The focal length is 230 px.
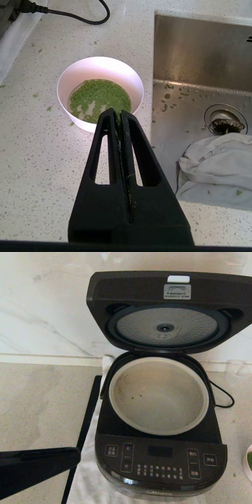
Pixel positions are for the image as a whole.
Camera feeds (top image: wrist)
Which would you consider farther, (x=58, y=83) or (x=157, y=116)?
(x=157, y=116)

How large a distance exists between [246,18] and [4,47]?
495 millimetres

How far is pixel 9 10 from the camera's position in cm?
35.6

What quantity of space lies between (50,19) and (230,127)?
0.518 m

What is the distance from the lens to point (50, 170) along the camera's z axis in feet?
0.965

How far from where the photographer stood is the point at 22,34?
40.1cm

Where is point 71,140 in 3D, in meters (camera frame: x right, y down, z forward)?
(-0.079, 0.021, 0.319)

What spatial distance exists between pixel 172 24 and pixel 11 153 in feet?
1.408

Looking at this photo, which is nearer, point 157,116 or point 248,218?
point 248,218

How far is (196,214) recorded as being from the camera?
0.931 ft

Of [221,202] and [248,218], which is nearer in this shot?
[248,218]

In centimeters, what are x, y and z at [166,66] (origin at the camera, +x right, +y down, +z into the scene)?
(10.4, -15.9, 61.6)

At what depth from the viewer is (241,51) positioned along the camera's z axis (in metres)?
0.575

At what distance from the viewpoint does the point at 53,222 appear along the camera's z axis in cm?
26.5

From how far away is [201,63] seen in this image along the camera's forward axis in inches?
23.76

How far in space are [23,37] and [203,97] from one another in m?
0.494

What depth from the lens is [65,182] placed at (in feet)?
0.951
